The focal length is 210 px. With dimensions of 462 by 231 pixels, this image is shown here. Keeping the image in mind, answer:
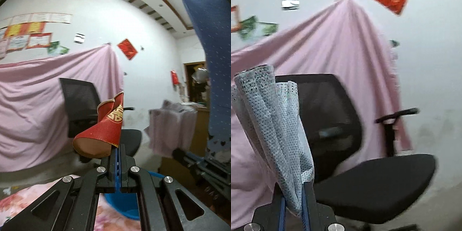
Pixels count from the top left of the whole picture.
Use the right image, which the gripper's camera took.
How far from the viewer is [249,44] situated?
112.9 centimetres

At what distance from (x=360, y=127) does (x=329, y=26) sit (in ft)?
2.247

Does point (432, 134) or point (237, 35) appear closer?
point (237, 35)

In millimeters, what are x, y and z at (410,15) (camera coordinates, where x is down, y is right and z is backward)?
(-812, 573, -1524)

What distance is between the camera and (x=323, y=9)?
1266 millimetres

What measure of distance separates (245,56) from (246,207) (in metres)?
0.864

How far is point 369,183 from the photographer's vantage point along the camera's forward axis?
66.9 cm

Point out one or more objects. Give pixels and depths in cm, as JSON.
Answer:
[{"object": "mask", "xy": [273, 138], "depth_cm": 9.8}]

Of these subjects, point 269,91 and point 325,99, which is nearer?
point 269,91

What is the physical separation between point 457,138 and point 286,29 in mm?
1496

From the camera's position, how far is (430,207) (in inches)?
50.79

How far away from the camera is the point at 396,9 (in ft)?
4.888

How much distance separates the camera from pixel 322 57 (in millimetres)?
1227

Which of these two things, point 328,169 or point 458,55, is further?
point 458,55

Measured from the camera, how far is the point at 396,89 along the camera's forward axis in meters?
1.178

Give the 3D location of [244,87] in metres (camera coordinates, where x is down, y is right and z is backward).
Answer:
(-0.014, -0.047, -0.088)

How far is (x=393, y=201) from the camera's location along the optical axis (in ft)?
1.702

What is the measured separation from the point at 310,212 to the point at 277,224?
1.7 centimetres
